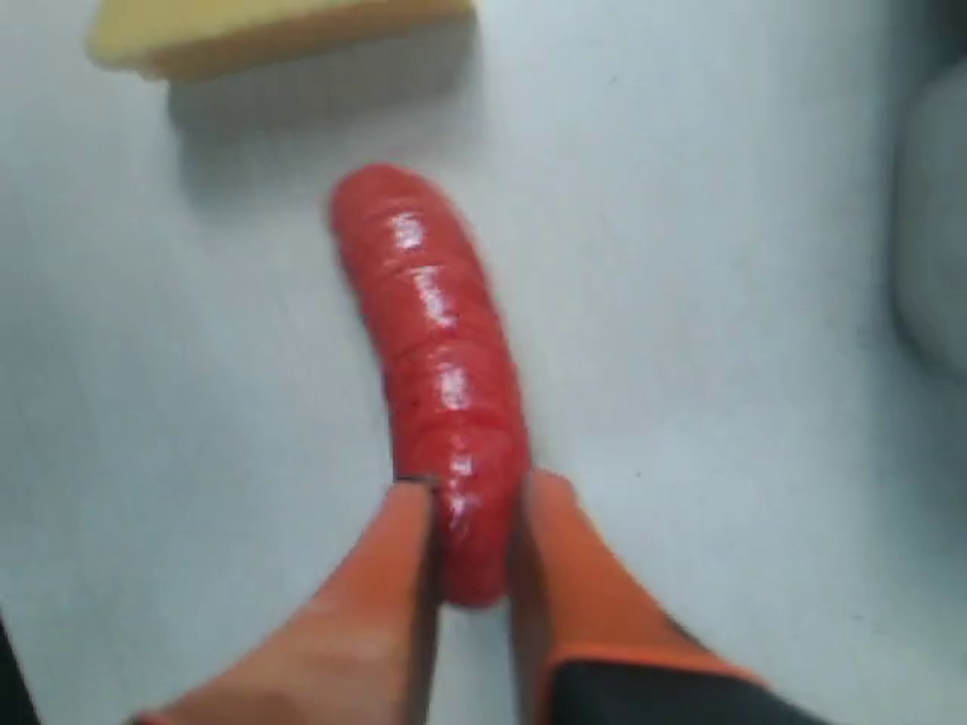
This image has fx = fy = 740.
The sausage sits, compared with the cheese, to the right in the photo.
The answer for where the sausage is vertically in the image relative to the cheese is down.
